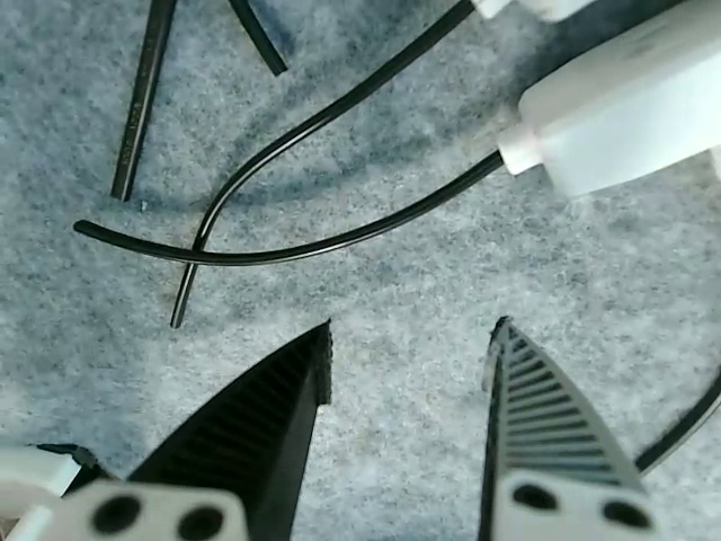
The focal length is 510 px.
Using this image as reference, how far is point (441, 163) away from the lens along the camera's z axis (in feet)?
0.477

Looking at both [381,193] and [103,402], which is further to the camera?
[103,402]

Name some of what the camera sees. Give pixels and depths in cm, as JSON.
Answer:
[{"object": "black lead", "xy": [337, 242], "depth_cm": 15.0}]

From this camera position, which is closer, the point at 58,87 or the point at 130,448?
the point at 58,87

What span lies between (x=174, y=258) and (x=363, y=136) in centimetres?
7.1

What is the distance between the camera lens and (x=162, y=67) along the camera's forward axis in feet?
0.454

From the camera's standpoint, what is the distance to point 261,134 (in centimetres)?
14.5

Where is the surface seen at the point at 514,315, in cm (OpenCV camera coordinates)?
(5.2, 1.5, 17.1)

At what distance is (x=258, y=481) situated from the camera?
0.084m

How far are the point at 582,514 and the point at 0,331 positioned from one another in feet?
0.690

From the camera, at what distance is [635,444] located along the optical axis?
0.647 ft

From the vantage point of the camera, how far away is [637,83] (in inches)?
4.03

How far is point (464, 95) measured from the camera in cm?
13.5

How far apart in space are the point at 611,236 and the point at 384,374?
9.0 centimetres

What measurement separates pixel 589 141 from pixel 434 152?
0.046 m

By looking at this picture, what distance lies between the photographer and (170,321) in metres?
0.187

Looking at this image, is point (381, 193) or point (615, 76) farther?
point (381, 193)

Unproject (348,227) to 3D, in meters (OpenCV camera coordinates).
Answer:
(-0.004, -0.013, 0.157)
